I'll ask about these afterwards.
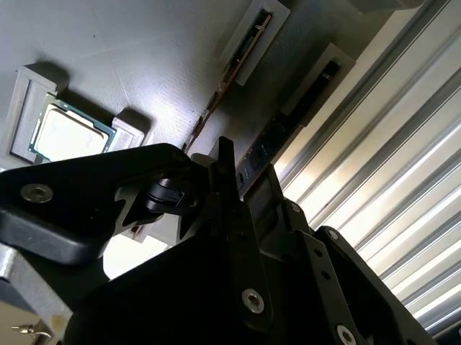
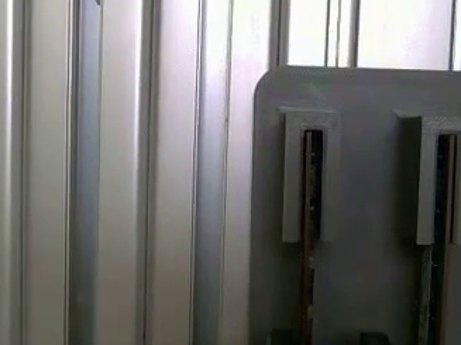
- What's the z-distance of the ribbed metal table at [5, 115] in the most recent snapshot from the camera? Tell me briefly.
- 18.0 centimeters from the camera.
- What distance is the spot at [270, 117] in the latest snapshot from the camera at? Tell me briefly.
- The camera is 16.2 centimeters from the spot at [270, 117] in the latest snapshot.
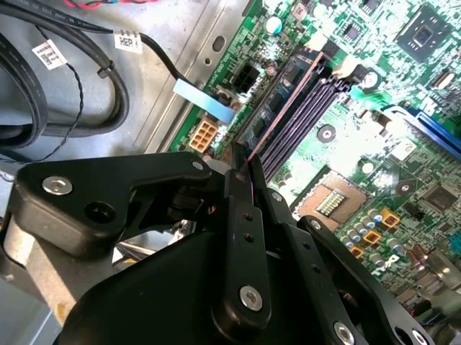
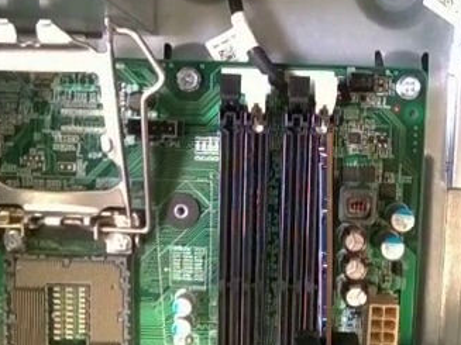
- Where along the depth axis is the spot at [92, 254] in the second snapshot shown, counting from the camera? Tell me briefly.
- Its depth is about 18.1 centimeters.
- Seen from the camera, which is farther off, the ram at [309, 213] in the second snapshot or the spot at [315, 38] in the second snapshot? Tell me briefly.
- The spot at [315, 38] in the second snapshot is the farther one.
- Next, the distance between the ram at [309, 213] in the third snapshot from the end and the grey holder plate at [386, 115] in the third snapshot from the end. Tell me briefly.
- roughly 3.9 centimeters
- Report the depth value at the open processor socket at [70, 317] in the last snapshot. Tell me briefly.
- 19.5 centimeters or so.
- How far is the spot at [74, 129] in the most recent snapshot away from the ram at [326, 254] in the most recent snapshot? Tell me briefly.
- Looks like 9.2 centimeters.
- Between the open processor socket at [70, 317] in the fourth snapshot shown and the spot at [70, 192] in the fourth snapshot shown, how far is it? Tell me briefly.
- 4.4 centimeters
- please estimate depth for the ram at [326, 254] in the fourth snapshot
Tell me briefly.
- 17.3 centimeters.
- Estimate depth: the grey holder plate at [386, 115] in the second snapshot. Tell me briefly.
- It's about 15.9 centimeters away.
